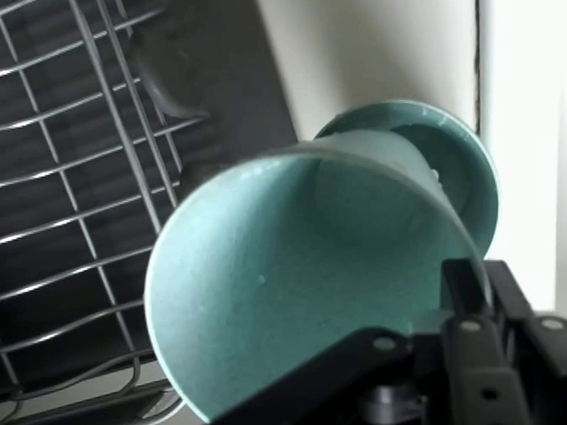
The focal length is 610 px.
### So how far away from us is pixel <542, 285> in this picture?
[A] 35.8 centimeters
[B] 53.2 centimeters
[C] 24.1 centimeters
[A] 35.8 centimeters

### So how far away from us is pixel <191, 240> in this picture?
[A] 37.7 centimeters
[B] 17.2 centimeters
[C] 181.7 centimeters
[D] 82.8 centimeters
[B] 17.2 centimeters

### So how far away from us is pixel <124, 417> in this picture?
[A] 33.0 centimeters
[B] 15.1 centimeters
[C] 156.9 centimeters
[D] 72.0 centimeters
[A] 33.0 centimeters

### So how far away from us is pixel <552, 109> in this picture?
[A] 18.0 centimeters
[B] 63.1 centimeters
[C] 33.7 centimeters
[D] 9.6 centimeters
[C] 33.7 centimeters

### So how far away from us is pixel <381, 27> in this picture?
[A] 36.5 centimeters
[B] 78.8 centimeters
[A] 36.5 centimeters

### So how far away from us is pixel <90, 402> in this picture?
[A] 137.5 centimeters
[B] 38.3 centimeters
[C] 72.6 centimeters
[B] 38.3 centimeters

